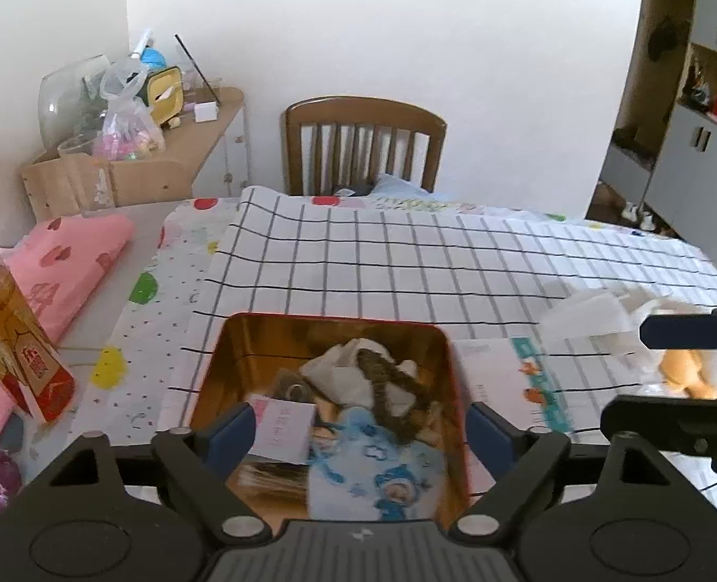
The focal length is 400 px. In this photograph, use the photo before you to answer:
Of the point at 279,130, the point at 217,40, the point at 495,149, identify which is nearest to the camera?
the point at 217,40

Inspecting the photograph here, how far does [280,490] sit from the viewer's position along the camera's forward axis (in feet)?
0.767

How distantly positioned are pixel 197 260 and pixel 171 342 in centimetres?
13.2

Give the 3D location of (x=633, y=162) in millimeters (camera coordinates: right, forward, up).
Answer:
(1955, 2260, 947)

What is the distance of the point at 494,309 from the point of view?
0.424 meters

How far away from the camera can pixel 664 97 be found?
1.967m

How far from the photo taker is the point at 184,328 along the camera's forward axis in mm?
377

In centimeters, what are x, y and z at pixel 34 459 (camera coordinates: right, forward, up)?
(-28.6, 24.0, -14.3)

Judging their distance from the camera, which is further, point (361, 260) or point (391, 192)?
point (391, 192)

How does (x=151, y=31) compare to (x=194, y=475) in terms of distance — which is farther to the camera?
(x=151, y=31)

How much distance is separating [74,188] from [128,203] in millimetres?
105

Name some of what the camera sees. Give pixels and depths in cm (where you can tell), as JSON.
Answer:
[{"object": "red tin box", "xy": [216, 352], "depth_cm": 28.2}, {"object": "paper card", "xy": [515, 379], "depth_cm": 32.3}, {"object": "blue cartoon-print cloth", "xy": [382, 475], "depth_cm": 24.4}, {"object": "yellow plush toy", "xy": [686, 374], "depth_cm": 33.2}, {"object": "tea bottle", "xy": [7, 331]}, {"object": "dark braided hair tie", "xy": [392, 390]}]

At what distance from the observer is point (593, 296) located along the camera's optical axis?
0.405 meters

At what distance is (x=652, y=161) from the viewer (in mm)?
2104

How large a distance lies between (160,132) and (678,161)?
270.5 centimetres

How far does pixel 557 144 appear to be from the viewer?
119.9 cm

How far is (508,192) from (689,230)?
1.573 meters

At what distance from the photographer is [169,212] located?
546mm
